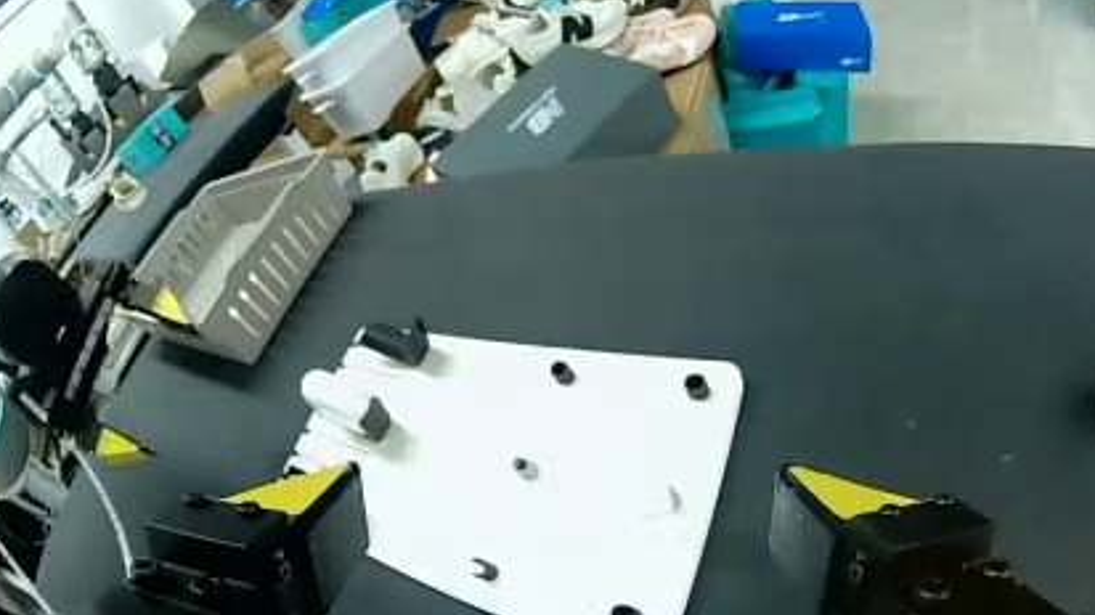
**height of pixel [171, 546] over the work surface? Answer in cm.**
22.2

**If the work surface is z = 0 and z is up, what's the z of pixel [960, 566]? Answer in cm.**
17.5

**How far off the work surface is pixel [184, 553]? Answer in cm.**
22.1

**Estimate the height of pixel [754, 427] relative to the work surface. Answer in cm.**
0.0

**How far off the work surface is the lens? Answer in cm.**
26.3

